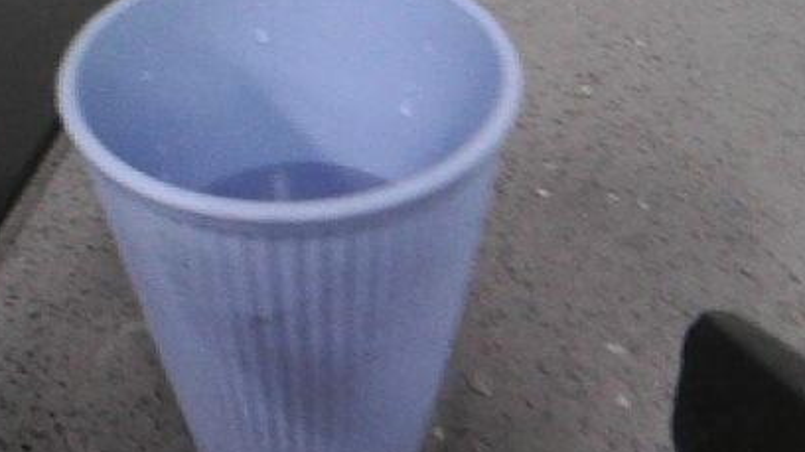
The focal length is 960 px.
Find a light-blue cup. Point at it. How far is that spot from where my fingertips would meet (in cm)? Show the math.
Where the fingertips would meet: at (334, 390), depth ~ 11.7 cm
Light-blue cup: at (289, 123), depth ~ 22.8 cm
Forward = object depth - fingertip depth = 22.8 - 11.7 = 11.1 cm
Right of the fingertips ~ -1.0 cm
Down from the fingertips ~ -3.3 cm
Distance = sqrt(forward**2 + right**2 + down**2) = sqrt(11.1**2 + (-1.0)**2 + (-3.3)**2) = 11.6 cm
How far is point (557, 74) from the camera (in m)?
0.359
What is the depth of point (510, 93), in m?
0.168
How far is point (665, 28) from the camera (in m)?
0.382
